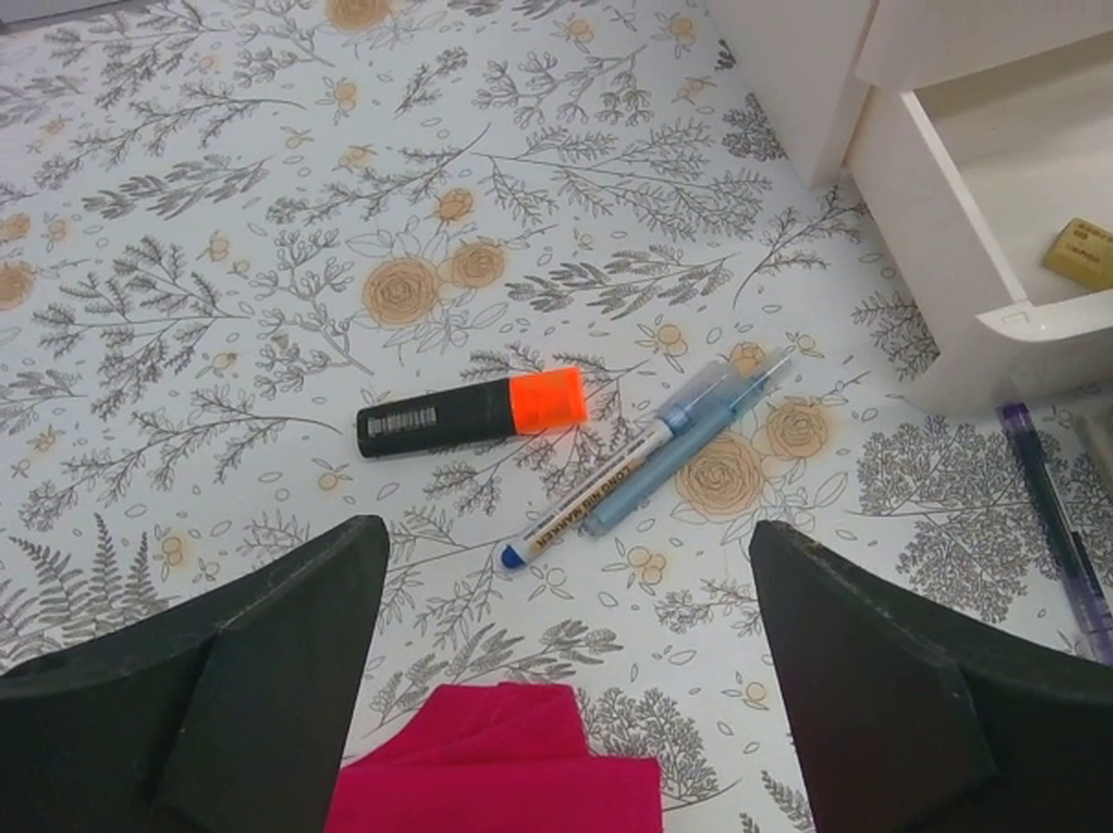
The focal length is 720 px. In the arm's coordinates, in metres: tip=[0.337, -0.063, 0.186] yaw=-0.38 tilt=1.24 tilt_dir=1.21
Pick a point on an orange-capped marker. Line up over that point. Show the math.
Orange-capped marker: pixel (517, 405)
Going straight down, the gripper lands at: (597, 630)
Offset right in the picture ≈ -0.034 m
Offset up in the picture ≈ 0.095 m
Picture right, in the arm's axes = (cos(yaw), sin(yaw)) = (cos(-0.38), sin(-0.38)) = (0.929, -0.371)
Picture up, in the arm's axes = (-sin(yaw), cos(yaw)) = (0.371, 0.929)
Move = offset right · picture right + offset up · picture up = -0.034 · (0.929, -0.371) + 0.095 · (0.371, 0.929) = (0.004, 0.101) m
Goal = tip + move = (0.337, -0.063) + (0.004, 0.101) = (0.341, 0.038) m
Distance to move = √(0.004² + 0.101²) = 0.101 m
Lined up already (within 0.02 m)? 0.101 ≥ 0.02, so no
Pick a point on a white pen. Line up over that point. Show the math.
White pen: pixel (681, 412)
Going straight down, the gripper lands at: (597, 630)
Offset right in the picture ≈ 0.039 m
Offset up in the picture ≈ 0.092 m
Picture right, in the arm's axes = (cos(yaw), sin(yaw)) = (cos(-0.38), sin(-0.38)) = (0.929, -0.371)
Picture up, in the arm's axes = (-sin(yaw), cos(yaw)) = (0.371, 0.929)
Move = offset right · picture right + offset up · picture up = 0.039 · (0.929, -0.371) + 0.092 · (0.371, 0.929) = (0.070, 0.071) m
Goal = tip + move = (0.337, -0.063) + (0.070, 0.071) = (0.407, 0.008) m
Distance to move = √(0.070² + 0.071²) = 0.100 m
Lined up already (within 0.02 m)? 0.100 ≥ 0.02, so no
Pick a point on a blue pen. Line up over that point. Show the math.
Blue pen: pixel (733, 399)
Going straight down, the gripper lands at: (597, 630)
Offset right in the picture ≈ 0.062 m
Offset up in the picture ≈ 0.097 m
Picture right, in the arm's axes = (cos(yaw), sin(yaw)) = (cos(-0.38), sin(-0.38)) = (0.929, -0.371)
Picture up, in the arm's axes = (-sin(yaw), cos(yaw)) = (0.371, 0.929)
Move = offset right · picture right + offset up · picture up = 0.062 · (0.929, -0.371) + 0.097 · (0.371, 0.929) = (0.094, 0.067) m
Goal = tip + move = (0.337, -0.063) + (0.094, 0.067) = (0.431, 0.004) m
Distance to move = √(0.094² + 0.067²) = 0.115 m
Lined up already (within 0.02 m)? 0.115 ≥ 0.02, so no
